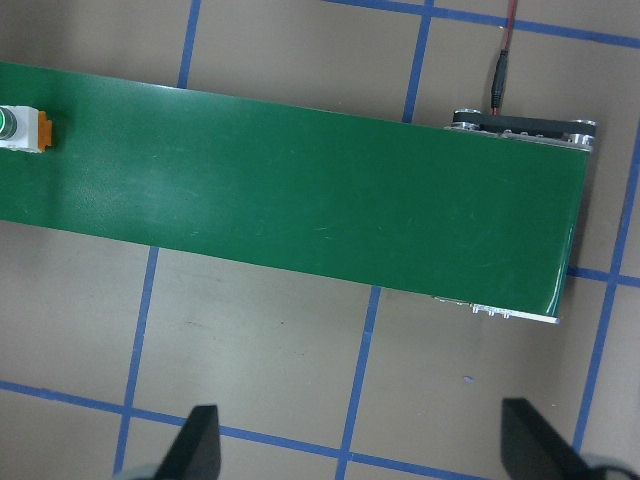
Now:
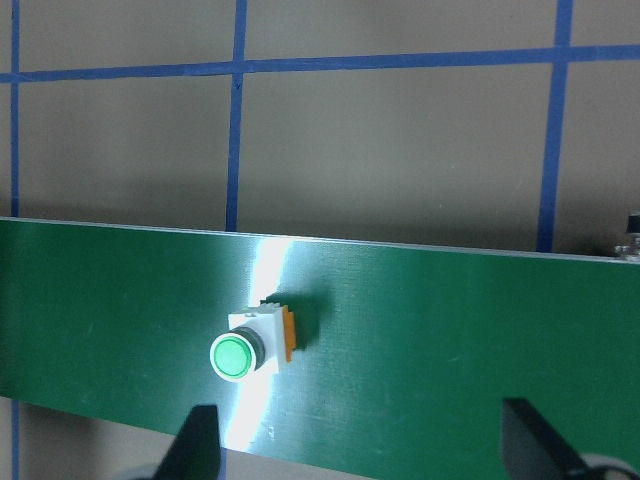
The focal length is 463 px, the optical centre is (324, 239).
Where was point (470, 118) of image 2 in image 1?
[366, 44]
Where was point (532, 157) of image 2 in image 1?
[403, 76]
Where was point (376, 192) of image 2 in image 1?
[296, 87]
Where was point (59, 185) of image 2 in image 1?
[21, 50]
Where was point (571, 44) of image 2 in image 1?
[434, 5]
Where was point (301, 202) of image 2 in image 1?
[239, 88]
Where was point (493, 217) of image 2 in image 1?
[374, 114]
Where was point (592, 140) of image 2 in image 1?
[440, 70]
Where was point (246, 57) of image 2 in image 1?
out of view
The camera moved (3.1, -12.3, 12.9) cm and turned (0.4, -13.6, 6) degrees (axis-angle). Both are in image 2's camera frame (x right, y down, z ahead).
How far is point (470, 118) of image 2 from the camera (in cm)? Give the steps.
Same point in image 1: (366, 44)
Lens distortion: small
Corrected for the turn = (366, 44) rotated by (-0.4, 13.6, -6) degrees = (459, 30)
Shift in y = 30 - 118 = -88 px
Pixels from centre = 30 - 239 = -209 px
Depth = (focal length * move down - pixels from centre * move ahead) / shift = (463 * (-12.3) - (-209) * 12.9) / (-88) = (-5694.9 - (-2696.1)) / (-88) = -2998.8 / (-88) = 34.1 cm
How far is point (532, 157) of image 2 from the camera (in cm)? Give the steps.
Same point in image 1: (403, 76)
Lens distortion: small
Corrected for the turn = (403, 76) rotated by (-0.4, 13.6, -6) degrees = (503, 55)
Shift in y = 55 - 157 = -102 px
Pixels from centre = 55 - 239 = -184 px
Depth = (focal length * move down - pixels from centre * move ahead) / shift = (463 * (-12.3) - (-184) * 12.9) / (-102) = (-5694.9 - (-2373.6)) / (-102) = -3321.3 / (-102) = 32.6 cm
